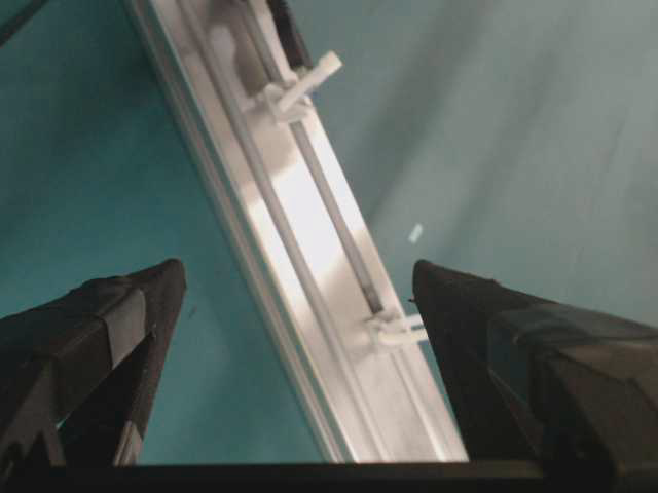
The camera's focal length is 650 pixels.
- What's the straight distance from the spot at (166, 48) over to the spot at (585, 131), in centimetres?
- ~32.1 centimetres.
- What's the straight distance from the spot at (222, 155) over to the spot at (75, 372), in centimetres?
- ~21.2 centimetres.
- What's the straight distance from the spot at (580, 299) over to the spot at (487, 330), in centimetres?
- ~35.5 centimetres.
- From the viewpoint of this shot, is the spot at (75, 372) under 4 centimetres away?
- No.
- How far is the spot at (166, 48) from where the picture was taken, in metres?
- ~0.311 metres.
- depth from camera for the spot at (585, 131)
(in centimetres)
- ~48.1 centimetres.
